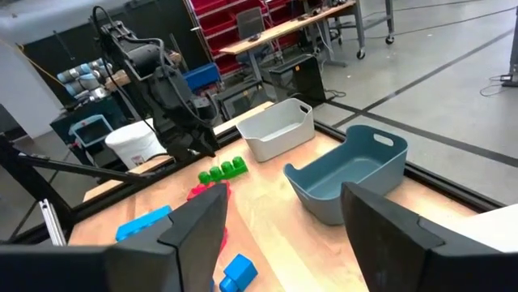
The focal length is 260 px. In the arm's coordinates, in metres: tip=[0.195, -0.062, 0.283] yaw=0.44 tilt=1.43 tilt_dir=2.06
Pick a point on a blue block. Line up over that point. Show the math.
Blue block: at (239, 272)
Going straight down, the gripper lands: below the picture
Gap right in the picture: about -0.140 m
Gap up in the picture: about 0.164 m
Picture right, in the arm's axes = (cos(yaw), sin(yaw)) = (cos(0.44), sin(0.44)) = (0.905, 0.426)
Picture up, in the arm's axes = (-sin(yaw), cos(yaw)) = (-0.426, 0.905)
Move = gap right * picture right + gap up * picture up = -0.140 * (0.905, 0.426) + 0.164 * (-0.426, 0.905) = (-0.197, 0.089) m
Target = tip + move = (0.195, -0.062) + (-0.197, 0.089) = (-0.002, 0.027) m
Length of the move = sqrt((-0.197)^2 + 0.089^2) = 0.216 m
Lined up to begin with (within 0.02 m)? 0.216 >= 0.02, so no
